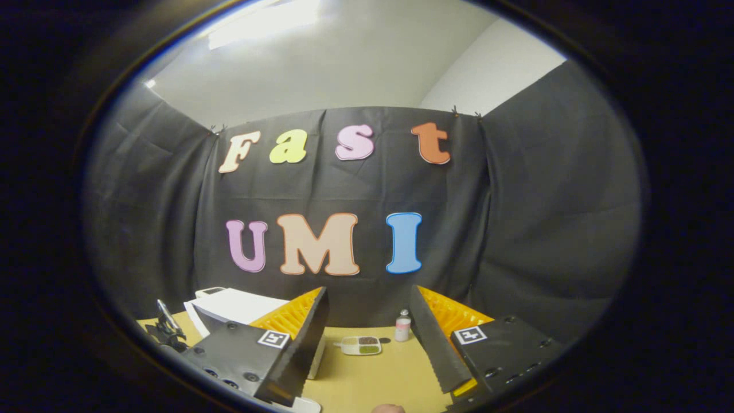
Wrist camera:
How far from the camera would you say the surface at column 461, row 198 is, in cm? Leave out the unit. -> 80.6
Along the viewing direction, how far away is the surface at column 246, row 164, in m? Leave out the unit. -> 0.827
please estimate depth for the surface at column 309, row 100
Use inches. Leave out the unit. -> 61.7
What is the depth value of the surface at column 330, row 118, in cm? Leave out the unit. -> 88.9
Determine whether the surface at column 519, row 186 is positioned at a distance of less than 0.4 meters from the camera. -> no
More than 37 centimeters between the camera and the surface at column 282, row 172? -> yes
